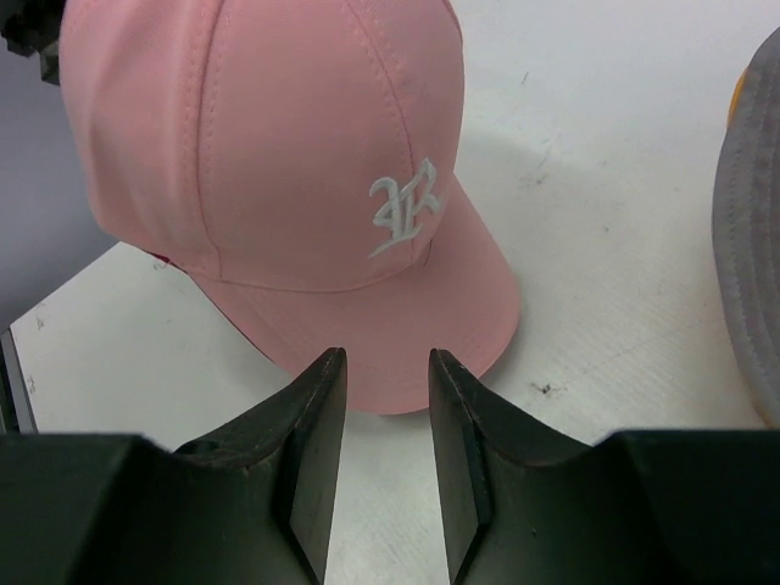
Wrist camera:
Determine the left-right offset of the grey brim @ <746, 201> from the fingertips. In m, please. Right by 0.147 meters
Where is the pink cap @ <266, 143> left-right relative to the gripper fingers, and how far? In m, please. Left by 0.039 meters
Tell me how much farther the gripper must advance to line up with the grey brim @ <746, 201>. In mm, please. 68 millimeters
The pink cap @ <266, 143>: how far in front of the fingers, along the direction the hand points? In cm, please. 6.4 centimeters
